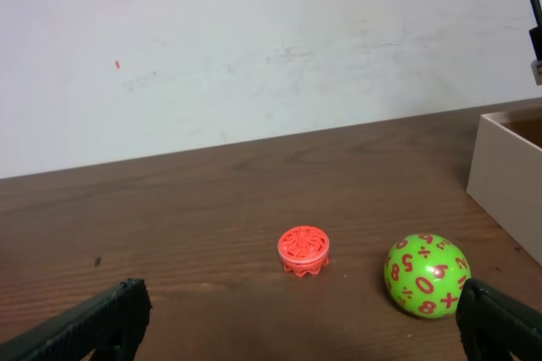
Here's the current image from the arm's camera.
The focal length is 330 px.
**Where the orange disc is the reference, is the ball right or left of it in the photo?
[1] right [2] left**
[1]

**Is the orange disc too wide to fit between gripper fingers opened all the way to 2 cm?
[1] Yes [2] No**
[1]

